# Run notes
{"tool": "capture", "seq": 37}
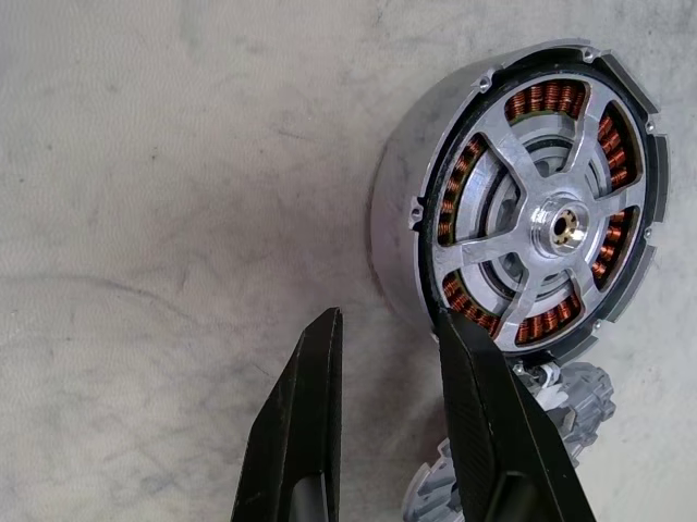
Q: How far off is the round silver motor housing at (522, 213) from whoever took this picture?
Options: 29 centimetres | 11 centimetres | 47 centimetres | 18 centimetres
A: 11 centimetres
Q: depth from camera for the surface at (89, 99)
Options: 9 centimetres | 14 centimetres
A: 9 centimetres
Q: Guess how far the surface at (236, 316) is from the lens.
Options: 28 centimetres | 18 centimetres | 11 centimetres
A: 11 centimetres
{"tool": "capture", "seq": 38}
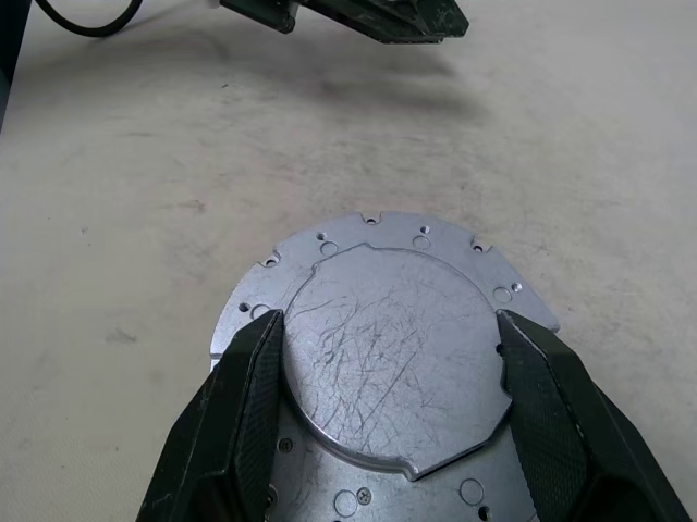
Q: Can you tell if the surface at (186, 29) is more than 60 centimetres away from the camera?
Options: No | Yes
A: No
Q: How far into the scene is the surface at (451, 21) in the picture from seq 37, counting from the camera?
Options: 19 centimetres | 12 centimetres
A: 12 centimetres
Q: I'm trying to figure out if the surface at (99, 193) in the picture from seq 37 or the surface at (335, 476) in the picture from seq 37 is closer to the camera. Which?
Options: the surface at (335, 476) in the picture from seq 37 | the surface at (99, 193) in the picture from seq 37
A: the surface at (335, 476) in the picture from seq 37
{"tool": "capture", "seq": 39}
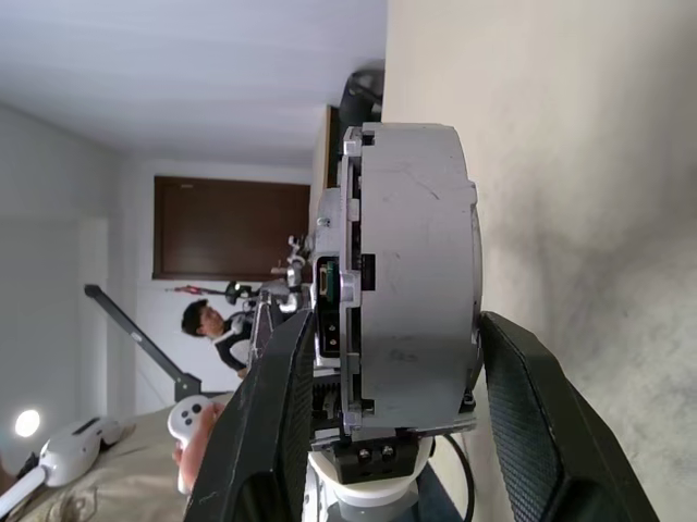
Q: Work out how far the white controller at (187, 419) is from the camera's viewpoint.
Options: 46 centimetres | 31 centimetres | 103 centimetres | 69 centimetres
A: 46 centimetres
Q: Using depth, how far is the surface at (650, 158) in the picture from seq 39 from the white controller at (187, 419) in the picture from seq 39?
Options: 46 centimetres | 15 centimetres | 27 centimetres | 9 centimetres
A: 46 centimetres
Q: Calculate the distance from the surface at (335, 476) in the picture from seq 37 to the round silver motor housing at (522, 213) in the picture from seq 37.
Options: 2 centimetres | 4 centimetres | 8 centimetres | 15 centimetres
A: 8 centimetres
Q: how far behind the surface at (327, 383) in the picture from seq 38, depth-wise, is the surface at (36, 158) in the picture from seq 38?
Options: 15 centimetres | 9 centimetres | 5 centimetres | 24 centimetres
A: 9 centimetres
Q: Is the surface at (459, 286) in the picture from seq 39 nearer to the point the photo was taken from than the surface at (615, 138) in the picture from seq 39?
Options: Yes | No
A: Yes
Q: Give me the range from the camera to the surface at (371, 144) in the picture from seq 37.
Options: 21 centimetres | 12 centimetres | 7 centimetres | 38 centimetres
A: 12 centimetres
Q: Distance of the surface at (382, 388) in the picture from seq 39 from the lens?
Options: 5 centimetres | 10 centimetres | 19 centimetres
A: 10 centimetres
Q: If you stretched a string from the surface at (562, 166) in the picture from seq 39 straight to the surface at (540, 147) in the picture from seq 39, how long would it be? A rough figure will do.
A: 2 centimetres
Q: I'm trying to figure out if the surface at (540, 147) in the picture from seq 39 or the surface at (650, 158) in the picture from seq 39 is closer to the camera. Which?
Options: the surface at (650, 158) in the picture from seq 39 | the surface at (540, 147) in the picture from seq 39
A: the surface at (650, 158) in the picture from seq 39
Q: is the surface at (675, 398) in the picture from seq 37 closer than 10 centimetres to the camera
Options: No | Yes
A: No
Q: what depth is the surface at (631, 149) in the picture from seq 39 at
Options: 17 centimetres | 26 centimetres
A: 17 centimetres
